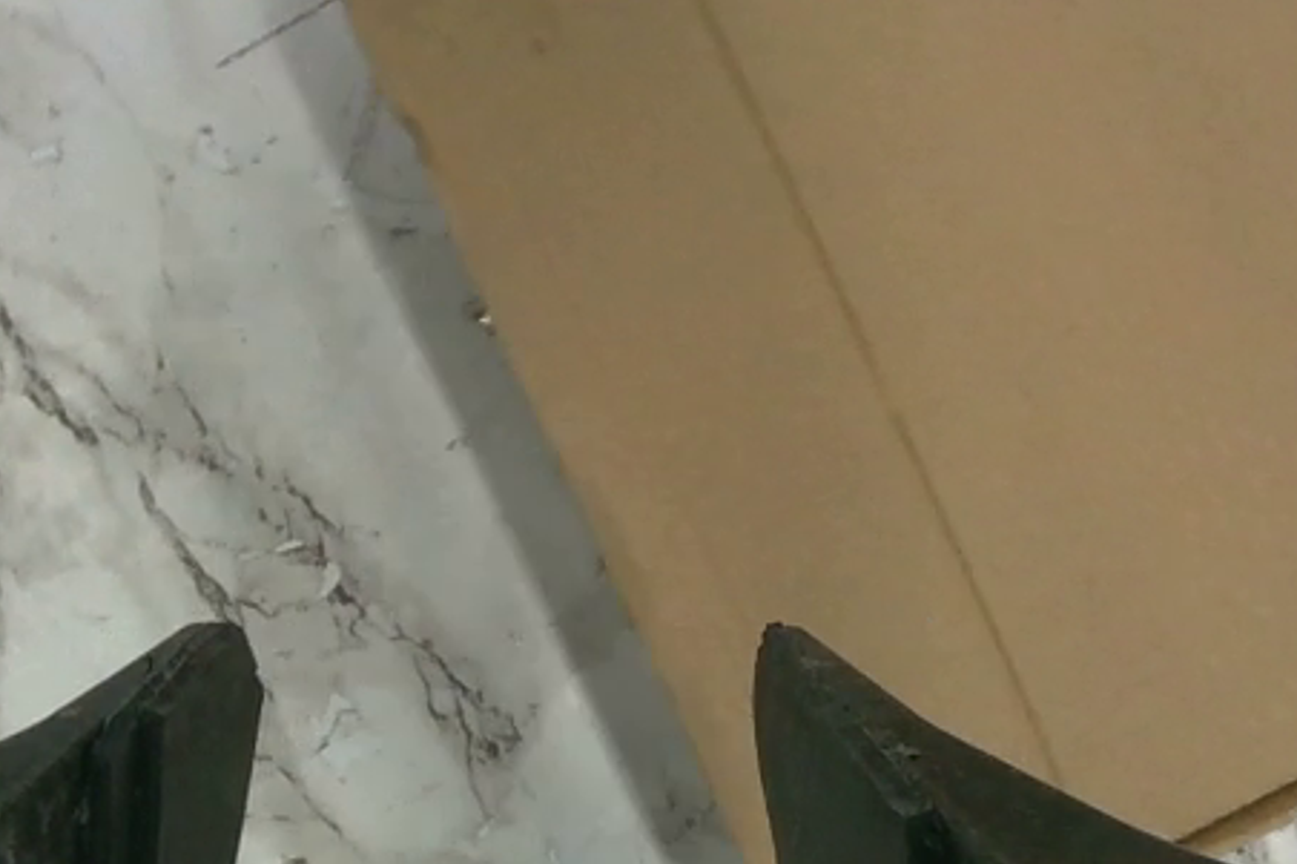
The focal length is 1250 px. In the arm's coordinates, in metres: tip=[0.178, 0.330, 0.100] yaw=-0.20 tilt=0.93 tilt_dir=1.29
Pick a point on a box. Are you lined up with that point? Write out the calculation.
Box: at (936, 254)
Going straight down, the gripper lands at: (465, 618)
Gap right in the picture ~ 0.070 m
Gap up in the picture ~ 0.057 m
Picture right, in the arm's axes = (cos(yaw), sin(yaw)) = (cos(-0.20), sin(-0.20)) = (0.980, -0.199)
Picture up, in the arm's axes = (-sin(yaw), cos(yaw)) = (0.199, 0.980)
Move = gap right * picture right + gap up * picture up = 0.070 * (0.980, -0.199) + 0.057 * (0.199, 0.980) = (0.080, 0.042) m
New position = tip + move = (0.178, 0.330) + (0.080, 0.042) = (0.258, 0.372) m
Distance to move = sqrt(0.080**2 + 0.042**2) = 0.090 m
Lined up (within 0.02 m)? 0.090 >= 0.02, so no
